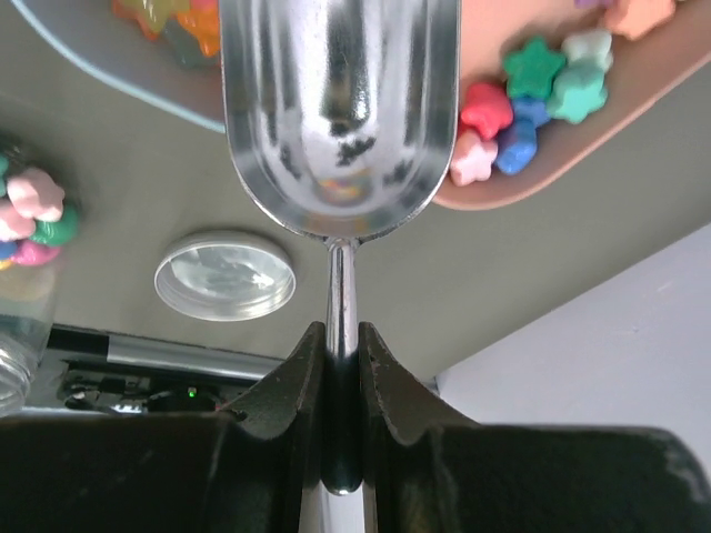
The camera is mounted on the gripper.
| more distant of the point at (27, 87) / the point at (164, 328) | the point at (164, 328) |
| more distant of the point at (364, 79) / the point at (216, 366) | the point at (216, 366) |
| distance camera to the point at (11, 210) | 19 centimeters |
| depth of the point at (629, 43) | 17 centimeters |
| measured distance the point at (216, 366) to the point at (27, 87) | 29 centimeters |
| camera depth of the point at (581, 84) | 17 centimeters |
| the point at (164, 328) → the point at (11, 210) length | 16 centimeters |
